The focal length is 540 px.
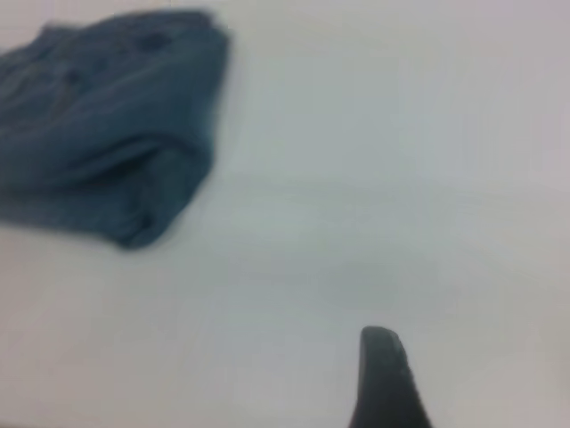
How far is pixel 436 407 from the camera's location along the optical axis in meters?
0.387

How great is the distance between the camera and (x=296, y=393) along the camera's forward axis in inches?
15.71

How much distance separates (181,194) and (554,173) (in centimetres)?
32.6

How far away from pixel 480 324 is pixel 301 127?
23.4cm

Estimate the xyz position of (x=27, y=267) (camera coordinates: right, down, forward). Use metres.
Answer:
(-0.212, 0.041, 0.458)

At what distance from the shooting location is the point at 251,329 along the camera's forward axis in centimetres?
42.3

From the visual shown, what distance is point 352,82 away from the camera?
53.5 cm

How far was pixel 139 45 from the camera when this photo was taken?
562 mm

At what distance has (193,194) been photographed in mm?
483

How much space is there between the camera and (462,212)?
461 mm

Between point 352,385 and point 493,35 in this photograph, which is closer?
point 352,385

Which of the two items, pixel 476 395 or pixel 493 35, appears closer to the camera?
pixel 476 395

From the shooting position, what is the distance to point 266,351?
16.31 inches

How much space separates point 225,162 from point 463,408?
0.281 m

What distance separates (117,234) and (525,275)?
336 millimetres

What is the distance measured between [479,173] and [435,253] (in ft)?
0.297

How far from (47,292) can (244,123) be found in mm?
229

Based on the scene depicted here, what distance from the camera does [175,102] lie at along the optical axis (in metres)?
0.522

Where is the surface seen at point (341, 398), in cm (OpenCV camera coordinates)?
(4.4, 13.0, 39.4)

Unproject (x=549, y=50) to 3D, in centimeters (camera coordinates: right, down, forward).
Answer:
(26.7, -16.7, 54.2)
